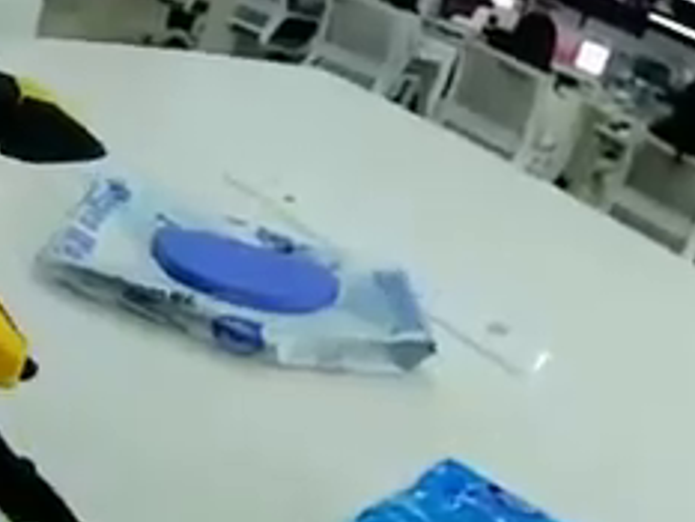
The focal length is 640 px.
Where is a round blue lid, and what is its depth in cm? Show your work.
Position in the image: (260, 278)
Opposite edges: (153, 255), (338, 289)
Size in pixels = sqrt((338 - 153)^2 + (289 - 255)^2) = 188 px
Actual size ≈ 10.9 cm
Distance = focal length * actual size / size in pixels = 640 * 10.9 / 188 = 37.1 cm
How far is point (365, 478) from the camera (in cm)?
26.5
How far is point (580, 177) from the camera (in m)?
3.135
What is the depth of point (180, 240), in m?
0.357
